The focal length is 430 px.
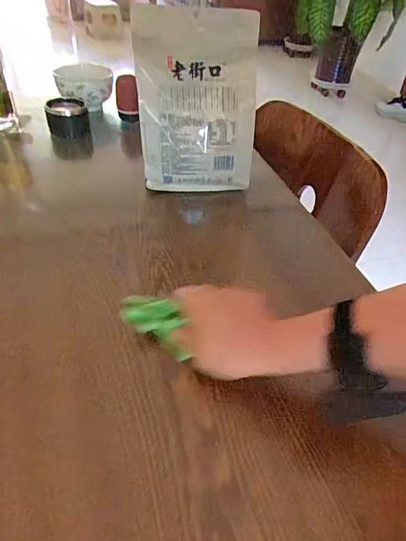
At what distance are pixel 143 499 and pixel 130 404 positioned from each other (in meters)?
0.093

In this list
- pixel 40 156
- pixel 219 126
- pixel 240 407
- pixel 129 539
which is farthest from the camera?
pixel 40 156

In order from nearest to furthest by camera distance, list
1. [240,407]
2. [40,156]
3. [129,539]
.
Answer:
1. [129,539]
2. [240,407]
3. [40,156]

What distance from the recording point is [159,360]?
0.443m

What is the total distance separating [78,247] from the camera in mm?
1080

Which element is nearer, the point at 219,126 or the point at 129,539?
the point at 129,539

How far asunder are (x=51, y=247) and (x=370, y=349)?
894 mm

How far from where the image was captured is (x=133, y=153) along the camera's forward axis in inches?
37.01

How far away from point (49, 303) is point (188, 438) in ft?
2.691

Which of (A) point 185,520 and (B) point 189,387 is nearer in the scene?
(A) point 185,520

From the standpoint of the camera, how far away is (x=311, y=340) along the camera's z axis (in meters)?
0.362

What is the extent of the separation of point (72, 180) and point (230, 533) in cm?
79.7

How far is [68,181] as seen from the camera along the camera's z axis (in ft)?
3.126

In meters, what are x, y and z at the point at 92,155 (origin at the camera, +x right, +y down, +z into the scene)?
(-0.223, -0.232, 0.926)

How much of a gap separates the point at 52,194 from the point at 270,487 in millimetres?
802

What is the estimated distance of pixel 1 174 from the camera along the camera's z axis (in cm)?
94.3

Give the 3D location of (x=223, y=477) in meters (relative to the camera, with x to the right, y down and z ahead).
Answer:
(0.018, 0.181, 0.359)

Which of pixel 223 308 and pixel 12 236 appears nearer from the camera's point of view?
pixel 223 308

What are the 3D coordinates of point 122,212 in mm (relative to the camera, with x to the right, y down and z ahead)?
(-181, -132, 1029)

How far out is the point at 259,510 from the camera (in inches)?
13.34

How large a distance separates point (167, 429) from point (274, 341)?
13.1 centimetres

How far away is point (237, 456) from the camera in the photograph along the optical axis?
37.3 cm

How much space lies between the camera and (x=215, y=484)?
1.164ft
